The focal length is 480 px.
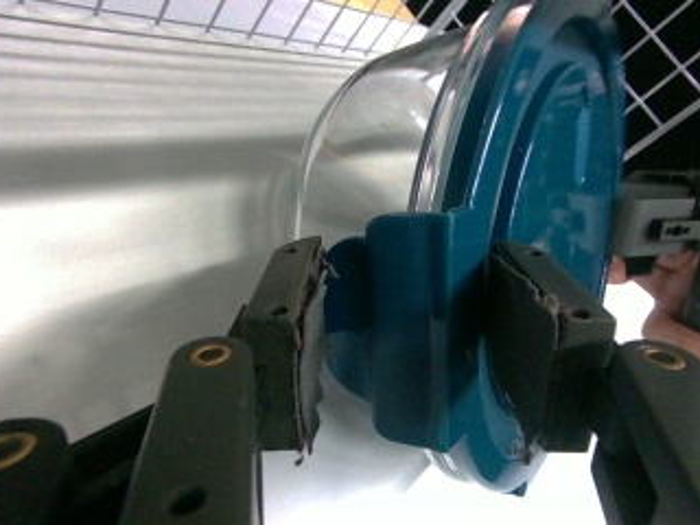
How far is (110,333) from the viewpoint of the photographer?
5.04 inches

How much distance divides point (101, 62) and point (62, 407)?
5.01 inches

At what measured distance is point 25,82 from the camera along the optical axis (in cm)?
15.2

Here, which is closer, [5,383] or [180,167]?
[5,383]

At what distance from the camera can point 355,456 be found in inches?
6.65

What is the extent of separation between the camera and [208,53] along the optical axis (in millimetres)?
217

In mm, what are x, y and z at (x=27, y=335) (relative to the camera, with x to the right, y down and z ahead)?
(-78, 18, 116)

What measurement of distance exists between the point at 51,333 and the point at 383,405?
84mm

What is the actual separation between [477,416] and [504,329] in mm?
31

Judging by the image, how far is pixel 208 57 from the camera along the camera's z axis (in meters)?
0.21

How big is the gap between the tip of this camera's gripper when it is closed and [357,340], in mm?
16

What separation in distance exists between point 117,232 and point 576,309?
129 mm

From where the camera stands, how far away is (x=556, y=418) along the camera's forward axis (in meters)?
0.07

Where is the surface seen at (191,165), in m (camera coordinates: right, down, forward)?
(-0.058, -0.036, 0.176)

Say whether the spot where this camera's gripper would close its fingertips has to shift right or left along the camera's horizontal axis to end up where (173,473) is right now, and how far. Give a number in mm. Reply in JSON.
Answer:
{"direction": "left", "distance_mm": 31}

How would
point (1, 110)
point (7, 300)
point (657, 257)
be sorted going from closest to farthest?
point (7, 300) < point (1, 110) < point (657, 257)

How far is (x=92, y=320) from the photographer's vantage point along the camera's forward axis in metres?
0.13

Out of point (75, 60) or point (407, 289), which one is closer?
point (407, 289)

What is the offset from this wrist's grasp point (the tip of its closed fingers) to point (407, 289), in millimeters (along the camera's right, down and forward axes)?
(-1, -2, -18)

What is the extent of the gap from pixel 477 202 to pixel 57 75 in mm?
149

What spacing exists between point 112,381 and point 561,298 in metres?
0.11

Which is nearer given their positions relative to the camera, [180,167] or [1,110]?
[1,110]

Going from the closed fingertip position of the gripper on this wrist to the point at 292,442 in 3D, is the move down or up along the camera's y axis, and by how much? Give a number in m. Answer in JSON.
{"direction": "down", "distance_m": 0.022}

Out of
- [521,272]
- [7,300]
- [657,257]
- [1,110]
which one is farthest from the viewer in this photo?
[657,257]

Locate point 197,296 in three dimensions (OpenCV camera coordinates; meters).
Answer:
(-0.047, 0.011, 0.149)

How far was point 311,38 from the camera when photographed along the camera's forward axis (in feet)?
0.94

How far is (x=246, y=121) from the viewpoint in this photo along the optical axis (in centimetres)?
20.8
